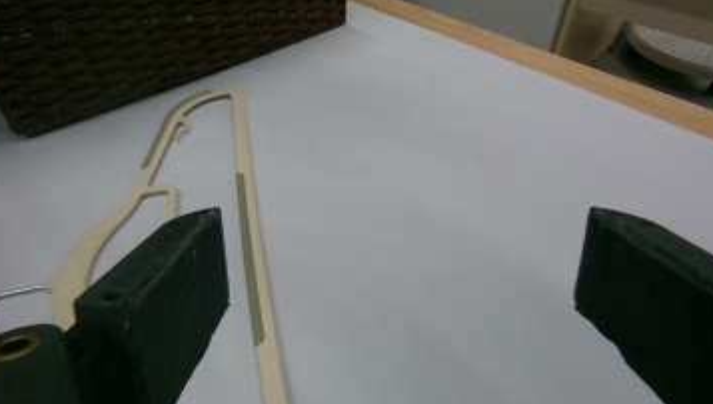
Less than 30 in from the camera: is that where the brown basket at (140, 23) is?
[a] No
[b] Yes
[b] Yes

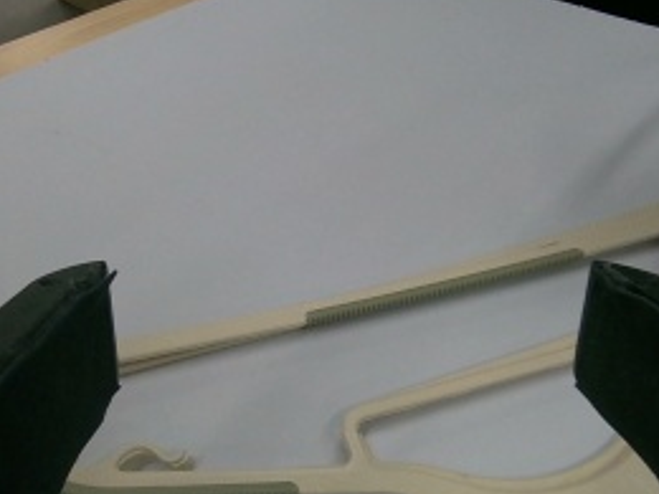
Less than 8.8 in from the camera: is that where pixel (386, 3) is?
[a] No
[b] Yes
[a] No

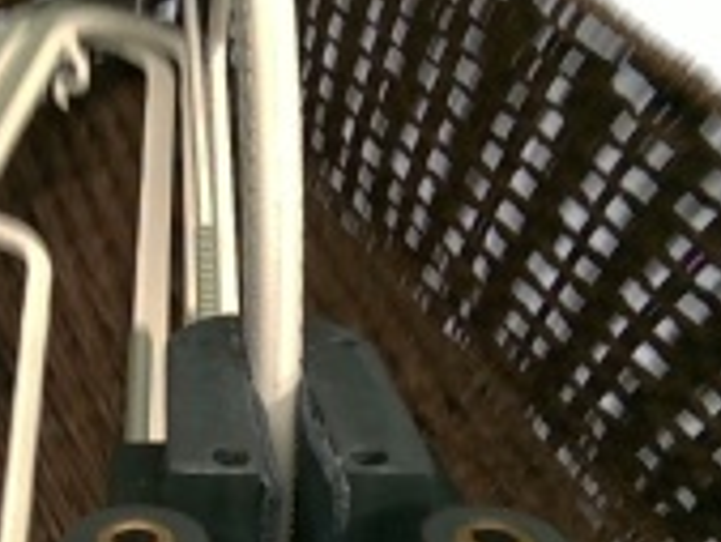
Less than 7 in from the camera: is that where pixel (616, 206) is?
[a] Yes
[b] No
[b] No

